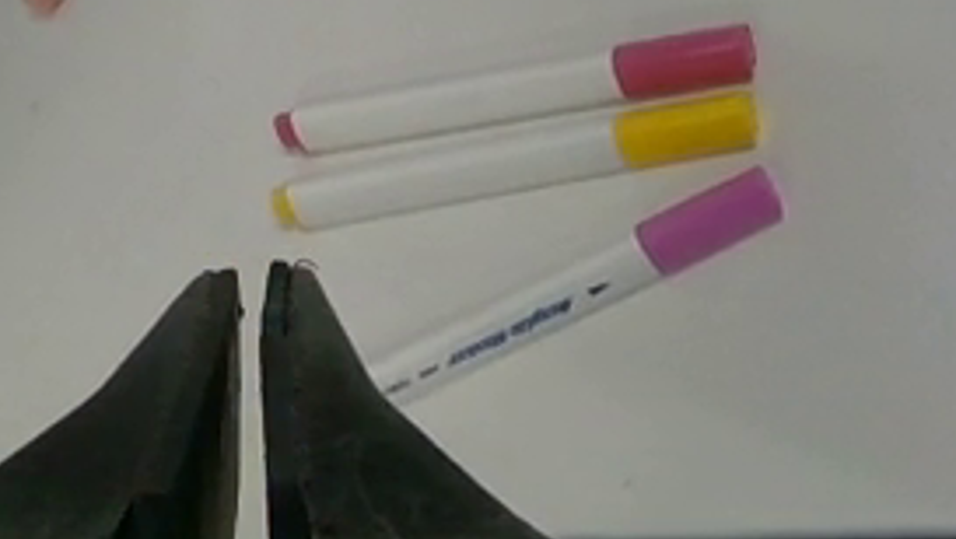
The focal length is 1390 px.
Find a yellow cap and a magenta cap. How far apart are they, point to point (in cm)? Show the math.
Yellow cap: pixel (702, 127), depth ~ 30.2 cm
Magenta cap: pixel (681, 236), depth ~ 29.7 cm
Difference across the image ~ 2.4 cm
Depth difference = 30.2 - 29.7 = 0.5 cm
Total distance = sqrt(difference across the image**2 + depth difference**2) = sqrt(2.4**2 + 0.5**2) = 2.5 cm
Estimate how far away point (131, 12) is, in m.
0.412
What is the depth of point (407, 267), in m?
0.337
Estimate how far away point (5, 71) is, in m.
0.433
